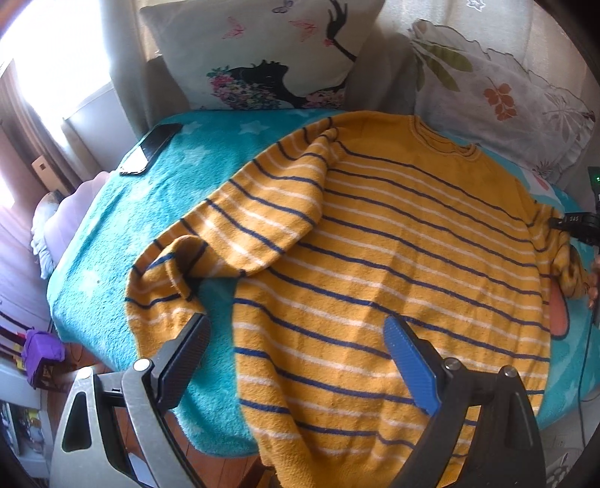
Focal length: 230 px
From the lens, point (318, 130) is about 30 cm away.
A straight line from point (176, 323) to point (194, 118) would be 44 cm long.
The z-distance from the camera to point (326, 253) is 23 cm.
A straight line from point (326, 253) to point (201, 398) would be 19 cm long.
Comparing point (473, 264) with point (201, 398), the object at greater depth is point (473, 264).
